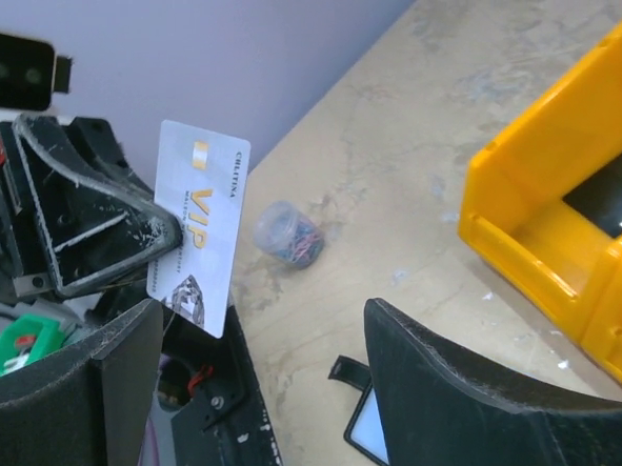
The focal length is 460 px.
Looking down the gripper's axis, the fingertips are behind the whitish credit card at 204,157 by 7 cm.
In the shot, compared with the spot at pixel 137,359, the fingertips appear higher.
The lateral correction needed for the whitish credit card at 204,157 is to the left.
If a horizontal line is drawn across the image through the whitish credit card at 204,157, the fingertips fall below it.
